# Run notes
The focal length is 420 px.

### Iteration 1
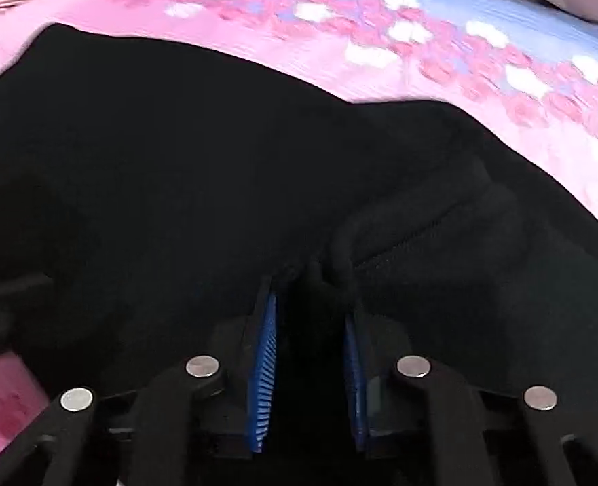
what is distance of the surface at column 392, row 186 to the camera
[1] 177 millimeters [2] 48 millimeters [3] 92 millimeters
1

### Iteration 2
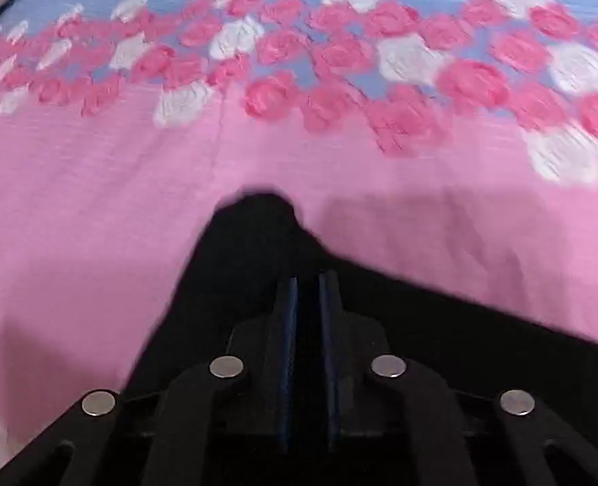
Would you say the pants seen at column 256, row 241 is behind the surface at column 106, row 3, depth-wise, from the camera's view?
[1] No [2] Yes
1
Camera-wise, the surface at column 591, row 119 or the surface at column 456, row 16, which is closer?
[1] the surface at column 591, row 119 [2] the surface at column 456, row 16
1
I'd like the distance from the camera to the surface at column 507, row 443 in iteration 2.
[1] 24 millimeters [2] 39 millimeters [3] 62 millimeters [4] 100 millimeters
3
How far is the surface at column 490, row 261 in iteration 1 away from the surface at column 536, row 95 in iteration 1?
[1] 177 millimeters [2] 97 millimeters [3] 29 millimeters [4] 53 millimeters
1
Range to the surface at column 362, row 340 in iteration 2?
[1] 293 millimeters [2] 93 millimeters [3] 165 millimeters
2
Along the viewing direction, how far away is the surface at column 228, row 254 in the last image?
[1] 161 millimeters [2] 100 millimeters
1
